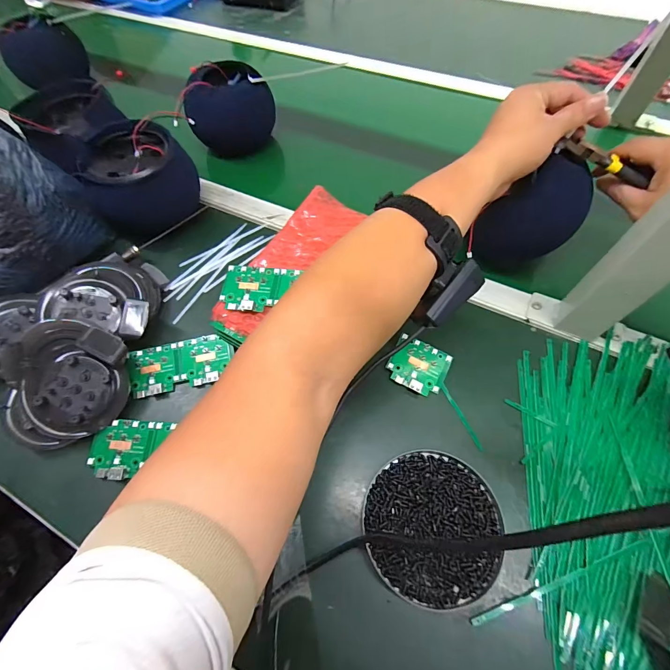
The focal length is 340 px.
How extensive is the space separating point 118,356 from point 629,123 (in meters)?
0.81

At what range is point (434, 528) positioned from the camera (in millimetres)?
280

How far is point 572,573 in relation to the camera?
0.907 ft

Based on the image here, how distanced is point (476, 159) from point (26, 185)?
44.8cm

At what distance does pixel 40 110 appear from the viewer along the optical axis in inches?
18.08

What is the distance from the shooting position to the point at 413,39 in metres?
0.93

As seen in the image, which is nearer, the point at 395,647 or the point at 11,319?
the point at 395,647

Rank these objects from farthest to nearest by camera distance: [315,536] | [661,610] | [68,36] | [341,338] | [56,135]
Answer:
[68,36] → [56,135] → [315,536] → [661,610] → [341,338]

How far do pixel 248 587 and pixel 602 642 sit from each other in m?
0.29

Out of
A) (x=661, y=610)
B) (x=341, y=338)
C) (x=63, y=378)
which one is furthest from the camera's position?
(x=63, y=378)

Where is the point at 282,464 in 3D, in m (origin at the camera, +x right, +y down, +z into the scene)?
(-0.027, 0.068, 0.180)

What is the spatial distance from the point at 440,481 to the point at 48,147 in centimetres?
63.3

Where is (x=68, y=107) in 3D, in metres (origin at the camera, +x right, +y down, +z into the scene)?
(-0.379, -0.323, 0.489)

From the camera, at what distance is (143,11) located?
83.1cm

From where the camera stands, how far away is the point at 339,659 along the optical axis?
26.0cm

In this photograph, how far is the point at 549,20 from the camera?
82.8cm

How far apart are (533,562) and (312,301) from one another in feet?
0.93

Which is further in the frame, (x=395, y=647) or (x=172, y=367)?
(x=172, y=367)

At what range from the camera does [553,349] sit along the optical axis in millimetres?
373

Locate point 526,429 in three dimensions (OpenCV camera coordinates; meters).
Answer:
(0.186, 0.092, 0.334)

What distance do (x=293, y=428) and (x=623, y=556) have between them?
302 millimetres

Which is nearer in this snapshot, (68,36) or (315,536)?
(315,536)

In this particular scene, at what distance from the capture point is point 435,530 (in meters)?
0.28
